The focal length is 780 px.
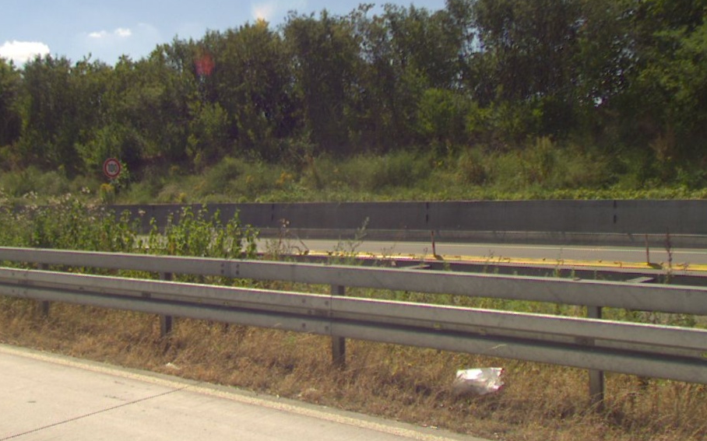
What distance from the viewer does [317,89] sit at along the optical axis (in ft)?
91.1

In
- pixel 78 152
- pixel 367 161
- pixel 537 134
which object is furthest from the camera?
pixel 78 152

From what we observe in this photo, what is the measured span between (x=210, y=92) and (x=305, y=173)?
8610 millimetres

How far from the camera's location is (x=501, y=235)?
21.1 metres

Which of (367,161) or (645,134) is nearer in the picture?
(645,134)

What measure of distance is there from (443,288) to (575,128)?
18545 mm

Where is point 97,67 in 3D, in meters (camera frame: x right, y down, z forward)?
(-12.40, -7.24, 36.19)

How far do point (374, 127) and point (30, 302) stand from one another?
1900cm

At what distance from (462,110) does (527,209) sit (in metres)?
5.51

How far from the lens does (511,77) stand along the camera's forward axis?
25763 mm

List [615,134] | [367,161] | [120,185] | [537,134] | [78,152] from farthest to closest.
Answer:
[78,152], [120,185], [367,161], [537,134], [615,134]

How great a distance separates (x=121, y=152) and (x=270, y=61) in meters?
7.42

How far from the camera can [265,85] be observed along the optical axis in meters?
29.4

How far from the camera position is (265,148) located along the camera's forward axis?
2814cm

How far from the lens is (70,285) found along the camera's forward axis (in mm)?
7730

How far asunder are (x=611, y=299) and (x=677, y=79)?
18.3m

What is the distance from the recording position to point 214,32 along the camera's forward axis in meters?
31.4

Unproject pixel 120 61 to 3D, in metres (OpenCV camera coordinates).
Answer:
(-9.32, -6.17, 29.89)

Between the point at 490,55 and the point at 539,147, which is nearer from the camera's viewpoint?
the point at 539,147

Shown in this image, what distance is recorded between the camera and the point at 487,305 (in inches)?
260

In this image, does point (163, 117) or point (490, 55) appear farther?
point (163, 117)

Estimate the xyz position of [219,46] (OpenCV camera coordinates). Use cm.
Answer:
(-536, -679, 3045)

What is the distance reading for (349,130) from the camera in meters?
26.6
